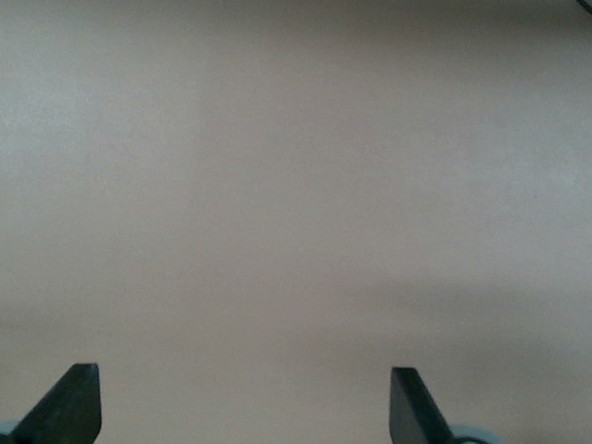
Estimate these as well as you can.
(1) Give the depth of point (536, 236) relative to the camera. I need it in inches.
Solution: 22.0 in
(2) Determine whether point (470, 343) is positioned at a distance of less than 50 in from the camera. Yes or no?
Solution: yes
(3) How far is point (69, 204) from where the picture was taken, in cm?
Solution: 51.8 cm
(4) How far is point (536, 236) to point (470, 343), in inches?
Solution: 5.5 in
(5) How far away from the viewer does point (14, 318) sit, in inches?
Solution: 20.6 in
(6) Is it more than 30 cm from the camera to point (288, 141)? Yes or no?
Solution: yes
